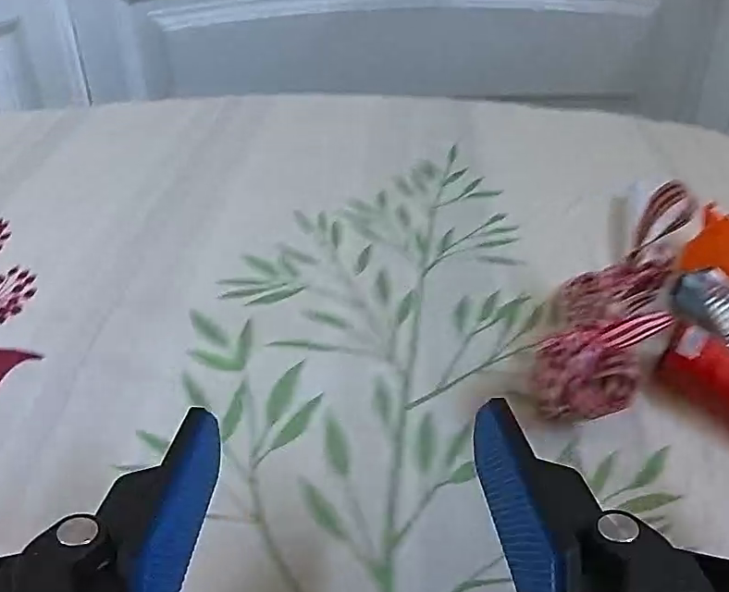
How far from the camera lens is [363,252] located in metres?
0.252

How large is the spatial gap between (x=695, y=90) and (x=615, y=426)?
0.725 meters

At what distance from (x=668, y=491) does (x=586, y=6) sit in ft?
1.996

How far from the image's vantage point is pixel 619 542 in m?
0.074

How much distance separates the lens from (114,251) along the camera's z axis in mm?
255

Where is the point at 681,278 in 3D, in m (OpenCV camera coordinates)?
(0.123, -0.006, 0.196)

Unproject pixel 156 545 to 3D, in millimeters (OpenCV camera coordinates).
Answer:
(-32, 39, 79)

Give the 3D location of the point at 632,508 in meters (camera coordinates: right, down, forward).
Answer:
(0.085, 0.067, 0.156)

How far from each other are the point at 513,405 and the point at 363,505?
0.208ft

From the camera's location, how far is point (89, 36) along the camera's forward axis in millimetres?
497

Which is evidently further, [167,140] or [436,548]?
[167,140]

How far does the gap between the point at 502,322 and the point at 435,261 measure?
4.5cm

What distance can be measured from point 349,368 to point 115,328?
0.322 feet

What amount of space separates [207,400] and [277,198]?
0.427 feet

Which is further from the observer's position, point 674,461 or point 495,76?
point 495,76

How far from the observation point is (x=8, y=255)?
0.256m

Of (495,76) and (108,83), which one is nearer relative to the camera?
(108,83)

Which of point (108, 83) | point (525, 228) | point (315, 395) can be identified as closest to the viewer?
point (315, 395)

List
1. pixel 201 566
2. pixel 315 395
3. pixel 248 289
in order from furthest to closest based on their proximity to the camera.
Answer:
1. pixel 248 289
2. pixel 315 395
3. pixel 201 566

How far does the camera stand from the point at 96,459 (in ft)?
0.559

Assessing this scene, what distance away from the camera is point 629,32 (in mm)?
609

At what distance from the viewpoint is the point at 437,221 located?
27.0 centimetres

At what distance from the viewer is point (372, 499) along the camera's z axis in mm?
164
